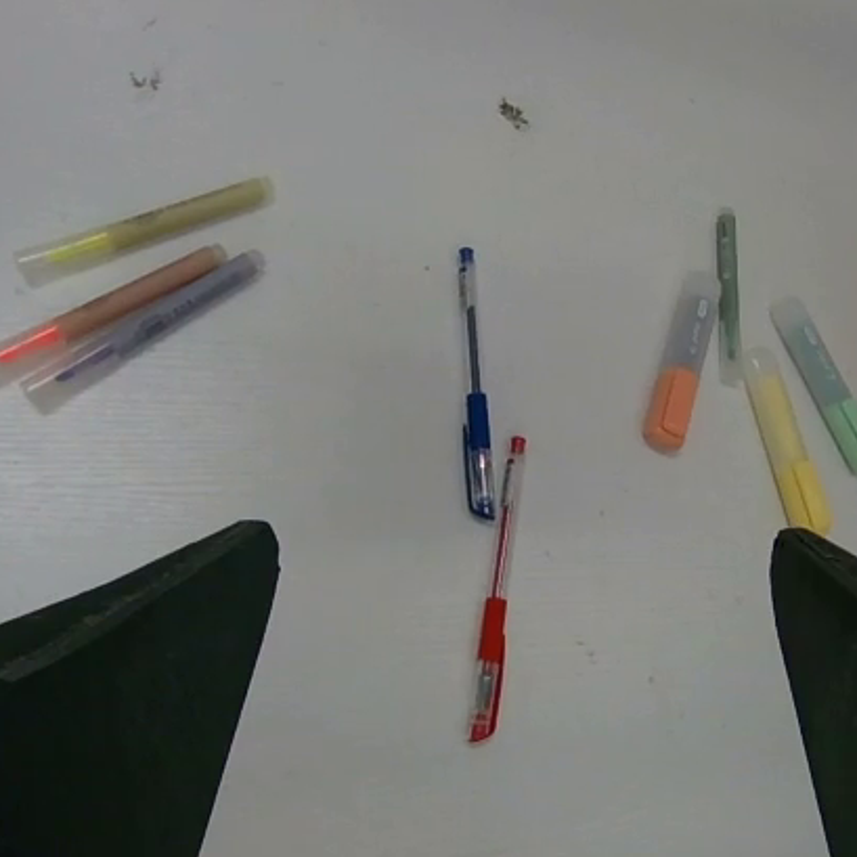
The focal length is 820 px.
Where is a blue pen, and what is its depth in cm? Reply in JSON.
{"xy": [93, 359], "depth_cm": 35.5}
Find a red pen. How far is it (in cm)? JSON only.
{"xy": [485, 715], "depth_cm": 37.6}
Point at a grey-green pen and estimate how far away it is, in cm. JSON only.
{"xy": [728, 246], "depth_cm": 51.7}
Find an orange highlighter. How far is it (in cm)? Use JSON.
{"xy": [694, 317], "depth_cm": 48.6}
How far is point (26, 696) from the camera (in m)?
0.079
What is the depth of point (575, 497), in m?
0.431
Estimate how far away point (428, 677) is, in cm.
37.5
